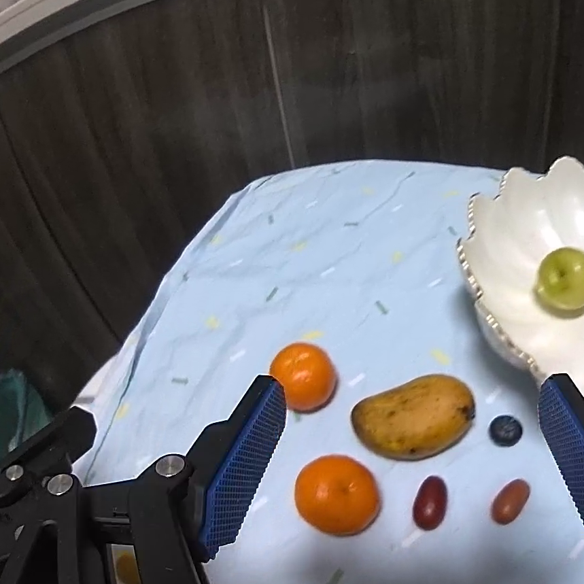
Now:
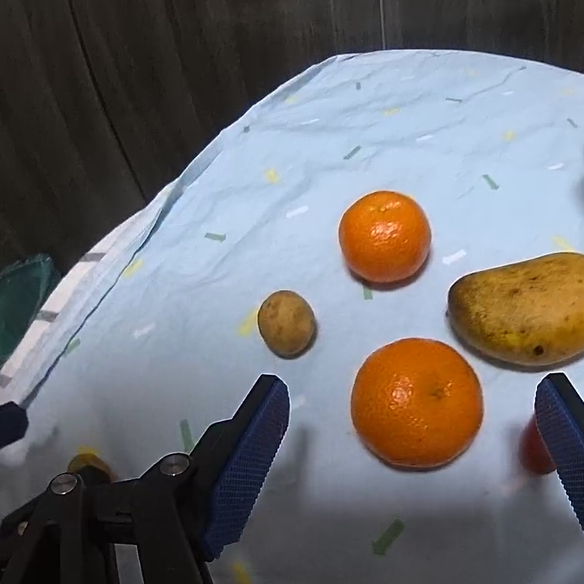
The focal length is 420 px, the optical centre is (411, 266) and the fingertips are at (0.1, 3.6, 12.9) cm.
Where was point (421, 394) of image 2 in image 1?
[334, 492]
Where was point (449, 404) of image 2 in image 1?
[353, 496]
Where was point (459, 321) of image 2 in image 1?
[359, 434]
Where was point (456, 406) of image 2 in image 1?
[359, 496]
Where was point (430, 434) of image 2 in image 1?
[344, 516]
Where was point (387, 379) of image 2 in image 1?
[312, 485]
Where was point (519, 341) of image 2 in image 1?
[399, 446]
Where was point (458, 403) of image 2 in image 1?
[360, 494]
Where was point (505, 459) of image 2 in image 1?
[404, 521]
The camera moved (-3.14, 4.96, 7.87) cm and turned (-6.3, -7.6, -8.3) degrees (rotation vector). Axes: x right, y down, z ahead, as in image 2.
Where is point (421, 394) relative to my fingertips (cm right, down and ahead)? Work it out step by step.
Same point in image 1: (334, 492)
Lens distortion: too large to triangulate
Depth ≈ 13.0 cm
Right of the camera = (x - centre x) · depth / focal length = (421 - 411) · 13.0 / 420 = 0.3 cm
Down from the camera = (y - centre y) · depth / focal length = (394 - 266) · 13.0 / 420 = 4.0 cm
From the fingertips = (right, down, depth) - fingertips = (0.3, 4.0, 13.0) - (0.1, 3.6, 12.9) = (0.2, 0.4, 0.1) cm
If I closed now, would that point be between the fingertips? yes
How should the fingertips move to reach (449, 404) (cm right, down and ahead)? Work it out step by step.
Same point in image 1: (353, 496)
Lens distortion: too large to triangulate
Depth ≈ 13.1 cm
Right of the camera ≈ 1.2 cm
Down from the camera ≈ 4.5 cm
From the fingertips = (right, down, depth) - fingertips = (1.2, 4.5, 13.1) - (0.1, 3.6, 12.9) = (1.1, 0.9, 0.2) cm
If I closed now, would that point be between the fingertips? yes
